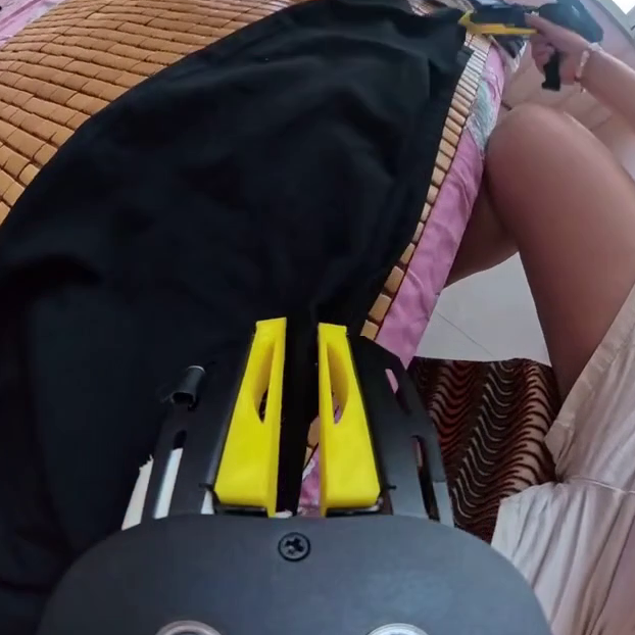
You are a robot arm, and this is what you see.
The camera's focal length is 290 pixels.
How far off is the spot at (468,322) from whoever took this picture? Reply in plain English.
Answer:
The spot at (468,322) has a depth from the camera of 41.9 inches.
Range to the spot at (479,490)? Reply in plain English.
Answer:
The estimated depth of the spot at (479,490) from the camera is 13.3 inches.
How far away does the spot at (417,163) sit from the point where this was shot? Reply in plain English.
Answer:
Measured from the camera, the spot at (417,163) is 11.1 inches away.
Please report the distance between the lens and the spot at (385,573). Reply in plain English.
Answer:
From the look of it, the spot at (385,573) is 1.6 inches from the camera.
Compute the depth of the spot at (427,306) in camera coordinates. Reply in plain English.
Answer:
The camera sees the spot at (427,306) at a depth of 12.5 inches.
